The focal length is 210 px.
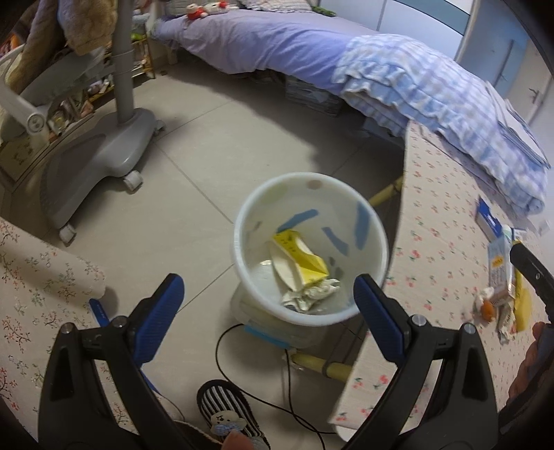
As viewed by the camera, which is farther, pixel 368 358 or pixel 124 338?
pixel 368 358

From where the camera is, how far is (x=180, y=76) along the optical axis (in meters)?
1.045

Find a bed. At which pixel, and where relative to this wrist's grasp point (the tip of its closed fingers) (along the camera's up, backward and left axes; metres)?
[277,45], offset (0.641, -0.436, -0.030)

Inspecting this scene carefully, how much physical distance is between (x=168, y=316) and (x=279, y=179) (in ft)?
0.677

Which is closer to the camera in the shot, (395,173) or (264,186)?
(264,186)

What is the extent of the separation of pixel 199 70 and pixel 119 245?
1.170 meters

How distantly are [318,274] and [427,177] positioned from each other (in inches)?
10.12

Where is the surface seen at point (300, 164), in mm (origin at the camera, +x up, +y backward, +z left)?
(181, -696, -108)

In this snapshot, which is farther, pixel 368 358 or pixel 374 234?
pixel 374 234

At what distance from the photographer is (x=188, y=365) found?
1.252 feet

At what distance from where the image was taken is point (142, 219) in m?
0.554

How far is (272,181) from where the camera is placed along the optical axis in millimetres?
255

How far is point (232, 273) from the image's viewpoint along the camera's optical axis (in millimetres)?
504

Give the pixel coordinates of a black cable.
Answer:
[217, 353]

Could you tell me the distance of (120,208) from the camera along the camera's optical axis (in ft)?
1.853

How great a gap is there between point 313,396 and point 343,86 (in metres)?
0.788

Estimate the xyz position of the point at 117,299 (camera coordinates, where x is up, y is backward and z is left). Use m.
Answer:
(-0.219, -0.432, 0.404)

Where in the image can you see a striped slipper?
(228, 412)

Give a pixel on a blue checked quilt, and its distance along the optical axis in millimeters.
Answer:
(432, 97), 324 millimeters

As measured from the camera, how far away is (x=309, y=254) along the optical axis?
0.327 metres

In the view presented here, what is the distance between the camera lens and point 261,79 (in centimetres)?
96.3
